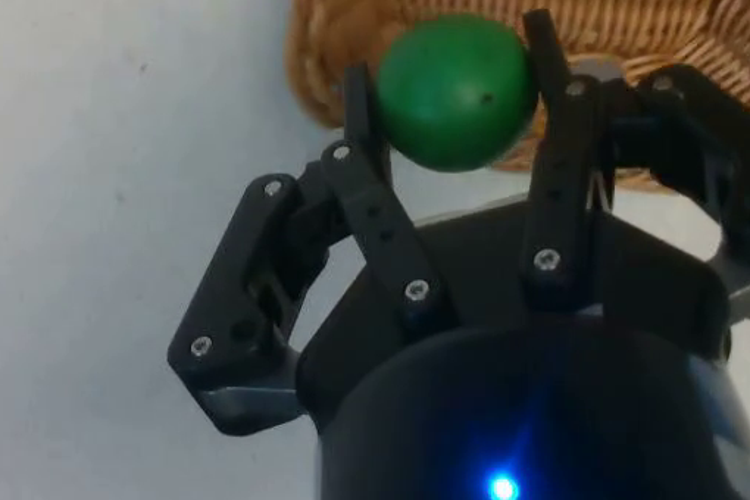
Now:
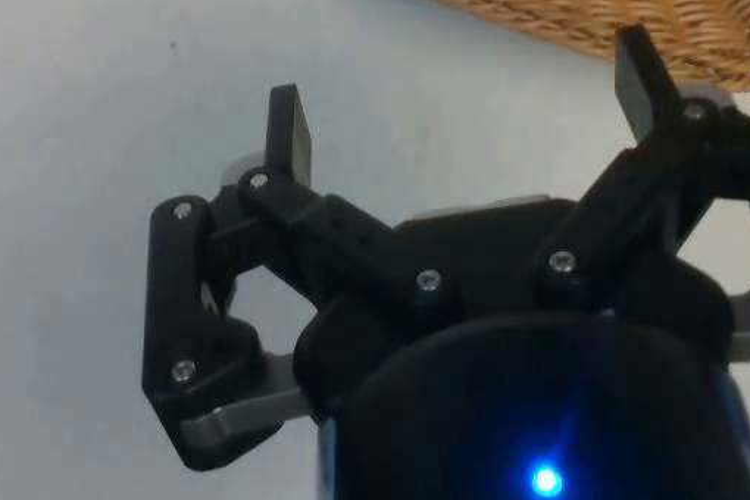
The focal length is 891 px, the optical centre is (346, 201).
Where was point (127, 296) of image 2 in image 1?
[125, 434]
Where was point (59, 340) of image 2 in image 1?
[66, 482]
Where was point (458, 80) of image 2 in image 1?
[427, 189]
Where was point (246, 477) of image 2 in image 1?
out of view
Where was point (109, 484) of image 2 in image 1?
out of view
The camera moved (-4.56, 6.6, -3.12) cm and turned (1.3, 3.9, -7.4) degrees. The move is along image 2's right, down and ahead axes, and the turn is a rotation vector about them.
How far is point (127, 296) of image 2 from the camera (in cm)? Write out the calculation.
Match in image 1: (125, 434)
Lens distortion: small
Without the rotation = (125, 434) rotated by (-1.3, -3.9, 7.4) degrees = (28, 425)
Shift in y = 425 - 296 = 129 px
Pixels from centre = 425 - 201 = 224 px
Depth = (focal length × move down - pixels from centre × move ahead) / shift = (891 × 6.6 - 224 × (-3.12)) / 129 = (5880.6 - (-698.88)) / 129 = 6579.48 / 129 = 51.0 cm
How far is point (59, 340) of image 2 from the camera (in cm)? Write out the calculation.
Match in image 1: (66, 482)
Lens distortion: small
Without the rotation = (66, 482) rotated by (-1.3, -3.9, 7.4) degrees = (-41, 468)
Shift in y = 468 - 340 = 128 px
Pixels from centre = 468 - 201 = 267 px
Depth = (focal length × move down - pixels from centre × move ahead) / shift = (891 × 6.6 - 267 × (-3.12)) / 128 = (5880.6 - (-833.04)) / 128 = 6713.64 / 128 = 52.5 cm
